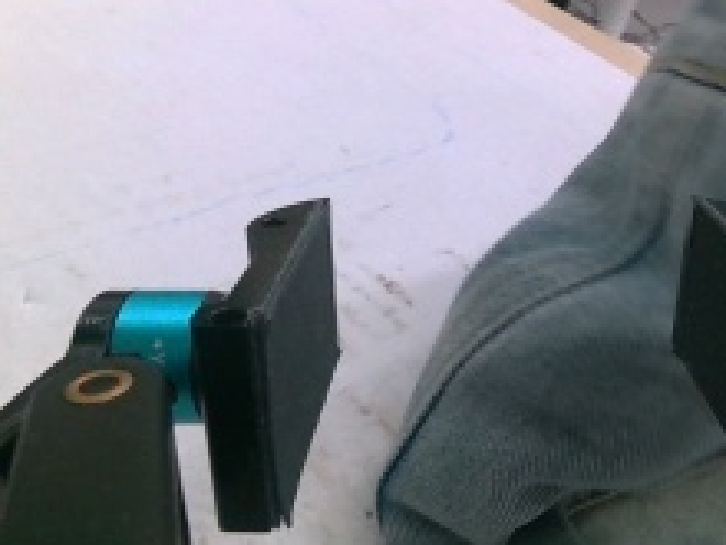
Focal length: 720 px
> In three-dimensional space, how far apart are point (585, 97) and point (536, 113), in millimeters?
59 mm
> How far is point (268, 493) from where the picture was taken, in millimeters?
80 mm
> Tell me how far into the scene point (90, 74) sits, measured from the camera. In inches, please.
11.9 in
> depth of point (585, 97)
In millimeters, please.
418 mm
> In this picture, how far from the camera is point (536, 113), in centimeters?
37.9 cm
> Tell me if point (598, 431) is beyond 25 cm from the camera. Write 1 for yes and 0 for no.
0
